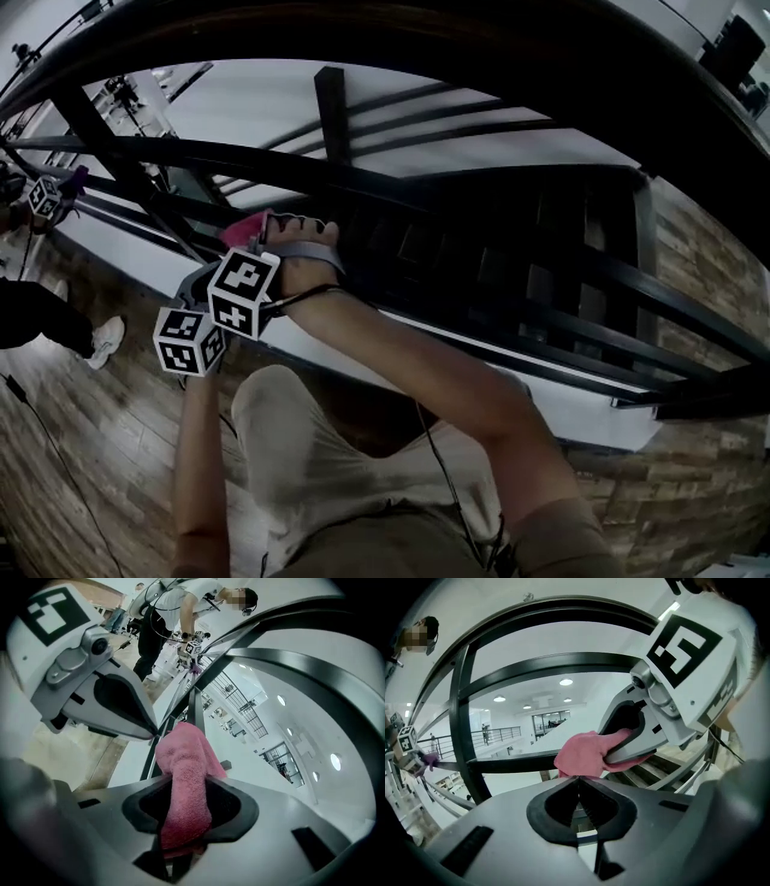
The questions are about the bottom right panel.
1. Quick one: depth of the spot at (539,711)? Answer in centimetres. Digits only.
770.7
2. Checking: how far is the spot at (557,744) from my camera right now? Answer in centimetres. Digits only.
173.6
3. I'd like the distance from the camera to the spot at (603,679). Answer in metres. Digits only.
3.487
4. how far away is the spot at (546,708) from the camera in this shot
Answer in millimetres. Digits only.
7720
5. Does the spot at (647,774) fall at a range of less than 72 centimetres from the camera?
nope
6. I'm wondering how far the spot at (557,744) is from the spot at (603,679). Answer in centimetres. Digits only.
335.1
